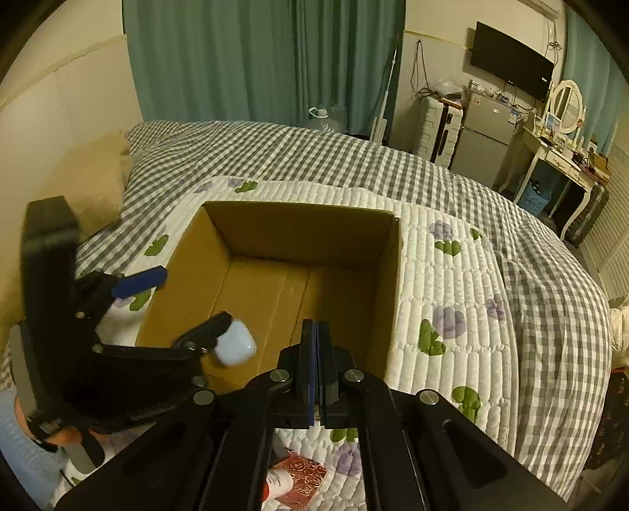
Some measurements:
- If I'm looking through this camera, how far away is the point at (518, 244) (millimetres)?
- 328 mm.
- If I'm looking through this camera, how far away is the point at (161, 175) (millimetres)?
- 393 mm.
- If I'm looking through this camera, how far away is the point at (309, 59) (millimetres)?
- 1586 mm.
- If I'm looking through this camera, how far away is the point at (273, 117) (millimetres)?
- 1695 mm.
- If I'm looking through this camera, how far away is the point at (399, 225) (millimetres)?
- 215 mm.
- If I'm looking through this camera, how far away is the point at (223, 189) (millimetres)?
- 422 mm.
